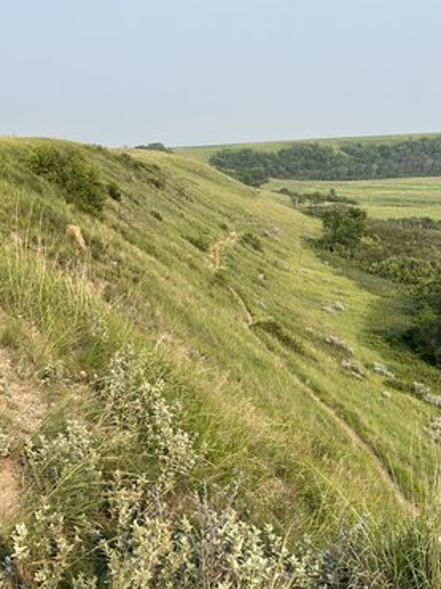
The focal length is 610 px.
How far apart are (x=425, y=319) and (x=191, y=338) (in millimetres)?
27533

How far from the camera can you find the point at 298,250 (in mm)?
64095

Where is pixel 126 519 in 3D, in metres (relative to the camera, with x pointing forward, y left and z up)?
(4.33, 0.68, -1.64)

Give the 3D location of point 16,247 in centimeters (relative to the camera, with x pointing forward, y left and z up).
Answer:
(1010, 332, 75)

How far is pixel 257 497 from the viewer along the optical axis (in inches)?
249

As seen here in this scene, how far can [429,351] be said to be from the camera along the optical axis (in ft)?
121

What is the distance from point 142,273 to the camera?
20.0 metres

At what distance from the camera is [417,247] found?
79990 mm

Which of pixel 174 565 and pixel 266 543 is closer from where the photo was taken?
pixel 174 565

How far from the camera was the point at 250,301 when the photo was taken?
100ft

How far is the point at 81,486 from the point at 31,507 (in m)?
0.41

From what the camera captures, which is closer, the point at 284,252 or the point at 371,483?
the point at 371,483

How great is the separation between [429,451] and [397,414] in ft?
14.4

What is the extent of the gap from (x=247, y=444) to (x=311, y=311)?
3295 cm

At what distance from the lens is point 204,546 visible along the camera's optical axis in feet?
12.5

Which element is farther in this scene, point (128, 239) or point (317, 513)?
point (128, 239)

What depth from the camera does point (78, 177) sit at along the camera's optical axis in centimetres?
2611

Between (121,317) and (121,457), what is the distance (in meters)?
4.49

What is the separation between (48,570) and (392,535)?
7.76 ft

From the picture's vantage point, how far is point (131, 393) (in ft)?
20.1

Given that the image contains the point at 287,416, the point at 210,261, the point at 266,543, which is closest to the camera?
the point at 266,543

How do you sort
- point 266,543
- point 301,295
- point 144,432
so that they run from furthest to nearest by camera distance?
point 301,295 > point 144,432 > point 266,543

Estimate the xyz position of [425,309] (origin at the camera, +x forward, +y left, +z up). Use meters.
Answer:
(42.31, -14.10, -1.08)
